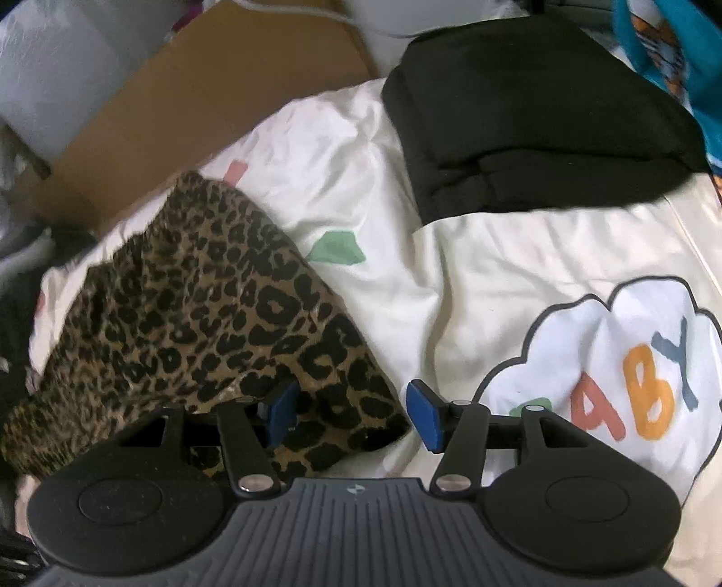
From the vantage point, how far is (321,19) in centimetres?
30.0

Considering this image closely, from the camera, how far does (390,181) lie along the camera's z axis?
0.777 feet

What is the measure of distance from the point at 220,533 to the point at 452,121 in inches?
10.25

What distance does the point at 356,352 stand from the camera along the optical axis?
6.85 inches

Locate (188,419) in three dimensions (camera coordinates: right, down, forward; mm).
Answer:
(-47, 30, 80)

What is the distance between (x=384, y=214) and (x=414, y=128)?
91 millimetres

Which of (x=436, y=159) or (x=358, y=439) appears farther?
(x=436, y=159)

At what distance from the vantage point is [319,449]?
6.04 inches

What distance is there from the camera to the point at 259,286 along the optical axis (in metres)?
0.230

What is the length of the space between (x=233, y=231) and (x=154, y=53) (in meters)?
0.469

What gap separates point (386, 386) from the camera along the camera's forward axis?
16.6 centimetres

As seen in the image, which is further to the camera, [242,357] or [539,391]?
[242,357]

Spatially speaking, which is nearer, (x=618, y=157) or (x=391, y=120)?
(x=618, y=157)

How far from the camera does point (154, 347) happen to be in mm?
252

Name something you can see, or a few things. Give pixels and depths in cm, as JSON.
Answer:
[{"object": "bedsheet", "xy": [451, 271], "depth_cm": 19.7}, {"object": "leopard-print garment", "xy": [217, 334], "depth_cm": 23.4}, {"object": "black folded garment", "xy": [533, 113], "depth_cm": 18.3}]

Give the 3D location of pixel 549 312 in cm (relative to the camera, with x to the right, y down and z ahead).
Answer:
(9.9, 0.2, 15.5)

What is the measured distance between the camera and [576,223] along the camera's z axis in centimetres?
17.4

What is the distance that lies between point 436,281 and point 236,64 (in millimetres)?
425
